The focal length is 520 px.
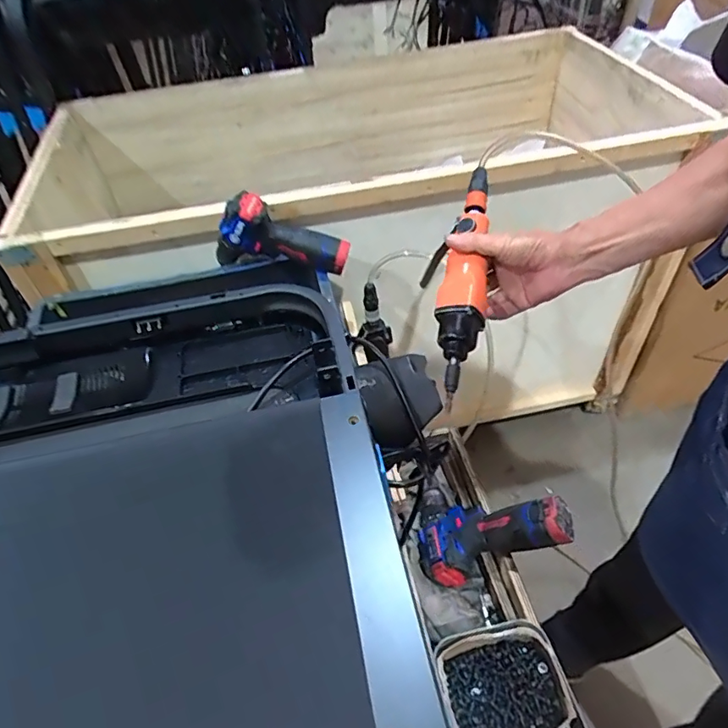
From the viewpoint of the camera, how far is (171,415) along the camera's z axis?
52.1cm

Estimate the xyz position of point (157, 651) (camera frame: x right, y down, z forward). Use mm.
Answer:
(-188, 262, 475)

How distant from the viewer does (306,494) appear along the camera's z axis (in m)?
0.504

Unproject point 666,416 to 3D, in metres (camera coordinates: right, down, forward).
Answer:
(0.809, 0.139, 1.393)

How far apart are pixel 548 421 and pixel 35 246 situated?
1.311m

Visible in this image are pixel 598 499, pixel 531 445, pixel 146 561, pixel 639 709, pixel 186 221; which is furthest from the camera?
pixel 531 445

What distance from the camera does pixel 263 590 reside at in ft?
1.655

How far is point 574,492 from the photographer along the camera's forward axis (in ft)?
4.483

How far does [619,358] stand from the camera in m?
1.298

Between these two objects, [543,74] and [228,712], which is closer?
[228,712]

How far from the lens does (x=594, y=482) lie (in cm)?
137.9

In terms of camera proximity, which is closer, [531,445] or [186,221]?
[186,221]

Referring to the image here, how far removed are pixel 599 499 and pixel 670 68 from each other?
1.011 metres

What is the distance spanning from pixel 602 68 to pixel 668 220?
1.116 meters

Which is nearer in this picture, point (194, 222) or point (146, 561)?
point (146, 561)

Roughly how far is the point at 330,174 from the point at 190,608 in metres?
1.173

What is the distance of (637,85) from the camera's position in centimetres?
117.0

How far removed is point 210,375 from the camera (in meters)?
0.538

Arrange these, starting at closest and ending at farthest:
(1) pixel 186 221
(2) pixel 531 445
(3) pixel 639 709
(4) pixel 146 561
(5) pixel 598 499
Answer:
1. (4) pixel 146 561
2. (1) pixel 186 221
3. (3) pixel 639 709
4. (5) pixel 598 499
5. (2) pixel 531 445

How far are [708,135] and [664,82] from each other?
25.8cm

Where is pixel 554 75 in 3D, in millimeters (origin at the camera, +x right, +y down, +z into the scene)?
(521, -787, 1422)

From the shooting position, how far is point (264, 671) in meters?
0.495

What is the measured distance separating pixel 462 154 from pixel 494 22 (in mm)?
335
